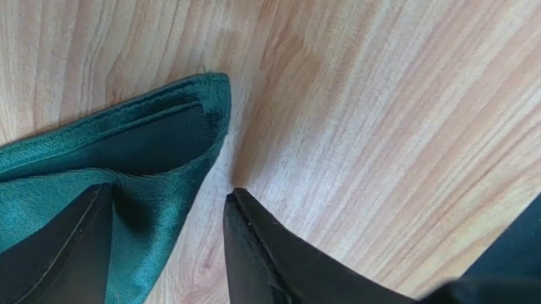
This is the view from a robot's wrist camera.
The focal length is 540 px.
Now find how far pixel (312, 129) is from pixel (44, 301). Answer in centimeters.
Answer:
8.6 centimetres
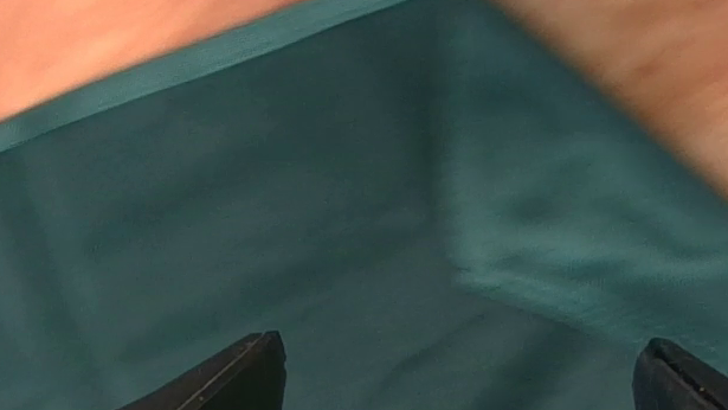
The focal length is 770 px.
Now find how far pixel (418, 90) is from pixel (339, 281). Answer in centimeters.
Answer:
5.5 centimetres
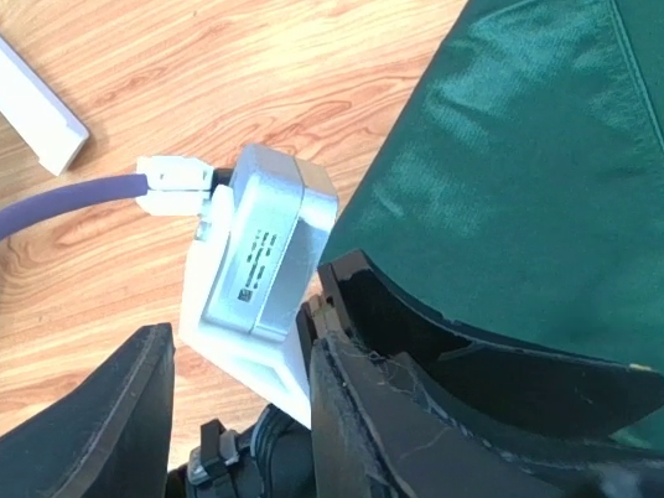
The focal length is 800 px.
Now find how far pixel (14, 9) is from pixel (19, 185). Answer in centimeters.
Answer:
13.4 centimetres
